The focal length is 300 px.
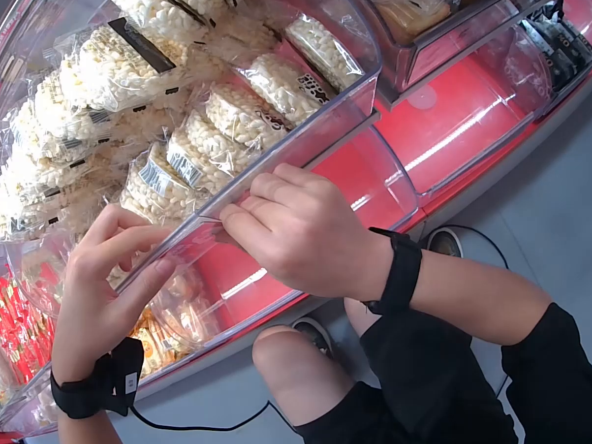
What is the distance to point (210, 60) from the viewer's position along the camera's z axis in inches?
8.47

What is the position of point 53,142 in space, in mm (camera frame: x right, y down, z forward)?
(-178, -67, 168)

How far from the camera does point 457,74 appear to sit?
397 millimetres

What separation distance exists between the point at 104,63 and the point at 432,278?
27.1 centimetres

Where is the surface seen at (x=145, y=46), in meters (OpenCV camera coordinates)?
(-0.099, -0.127, 0.167)

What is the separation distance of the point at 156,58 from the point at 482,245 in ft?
2.467

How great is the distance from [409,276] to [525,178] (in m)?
0.694

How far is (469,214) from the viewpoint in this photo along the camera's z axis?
0.656m

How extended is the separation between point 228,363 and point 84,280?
0.774m

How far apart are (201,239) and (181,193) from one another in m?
0.038

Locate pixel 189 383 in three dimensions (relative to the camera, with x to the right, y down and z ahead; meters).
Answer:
(-0.328, 0.512, 0.817)

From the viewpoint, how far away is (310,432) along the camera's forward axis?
1.248ft

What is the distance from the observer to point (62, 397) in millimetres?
144

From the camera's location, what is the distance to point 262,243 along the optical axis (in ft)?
0.576

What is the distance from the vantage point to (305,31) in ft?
0.583

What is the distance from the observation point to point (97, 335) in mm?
157

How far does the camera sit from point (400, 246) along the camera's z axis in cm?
21.1
